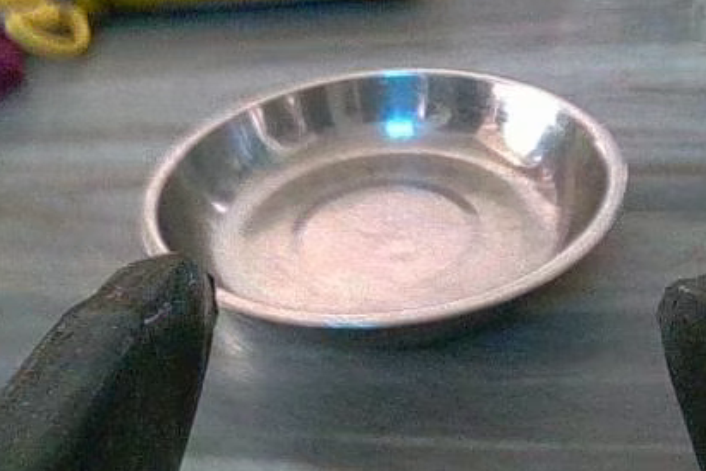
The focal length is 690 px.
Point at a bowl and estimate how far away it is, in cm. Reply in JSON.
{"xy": [383, 198], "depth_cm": 26.7}
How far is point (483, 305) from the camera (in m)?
0.175
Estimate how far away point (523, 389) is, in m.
0.198
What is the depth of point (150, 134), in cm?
34.5
